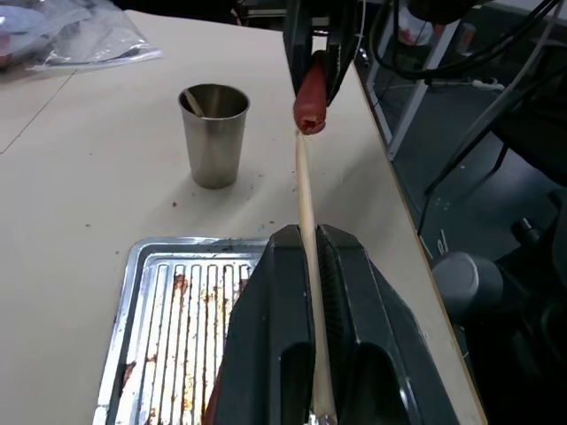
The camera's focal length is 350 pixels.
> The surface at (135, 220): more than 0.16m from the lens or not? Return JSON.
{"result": true}
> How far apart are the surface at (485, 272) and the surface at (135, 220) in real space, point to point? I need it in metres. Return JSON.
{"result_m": 0.391}
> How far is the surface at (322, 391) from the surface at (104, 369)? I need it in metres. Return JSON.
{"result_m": 0.188}
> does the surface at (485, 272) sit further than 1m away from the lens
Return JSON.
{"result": false}
